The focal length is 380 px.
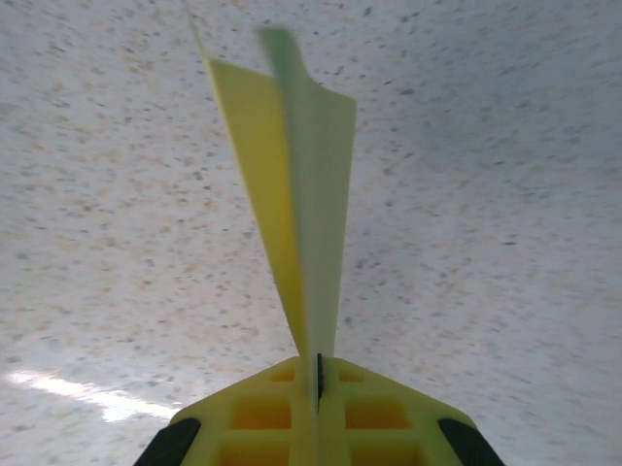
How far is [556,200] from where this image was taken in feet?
0.715

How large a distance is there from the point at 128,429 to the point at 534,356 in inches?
9.18

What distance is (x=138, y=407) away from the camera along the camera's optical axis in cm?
20.3

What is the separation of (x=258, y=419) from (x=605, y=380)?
25.0cm

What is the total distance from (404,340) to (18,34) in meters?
0.254

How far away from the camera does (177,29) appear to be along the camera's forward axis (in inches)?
7.59

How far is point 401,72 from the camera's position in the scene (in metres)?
0.205

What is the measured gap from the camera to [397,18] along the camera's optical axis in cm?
20.3

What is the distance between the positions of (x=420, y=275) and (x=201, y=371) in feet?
0.430

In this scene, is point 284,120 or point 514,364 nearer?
point 284,120

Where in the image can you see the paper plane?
(292, 193)

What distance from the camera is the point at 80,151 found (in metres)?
0.192

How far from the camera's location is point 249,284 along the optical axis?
0.671ft

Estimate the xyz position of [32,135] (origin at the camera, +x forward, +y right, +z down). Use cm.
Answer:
(19.0, -14.1, -5.1)

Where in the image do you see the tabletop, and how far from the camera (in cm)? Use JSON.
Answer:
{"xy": [505, 193], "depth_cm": 21.5}

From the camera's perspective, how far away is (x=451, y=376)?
21.8cm

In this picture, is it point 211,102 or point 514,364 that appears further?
point 514,364

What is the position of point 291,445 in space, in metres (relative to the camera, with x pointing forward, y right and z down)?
(0.056, -0.003, 0.031)

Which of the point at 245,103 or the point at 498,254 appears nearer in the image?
the point at 245,103
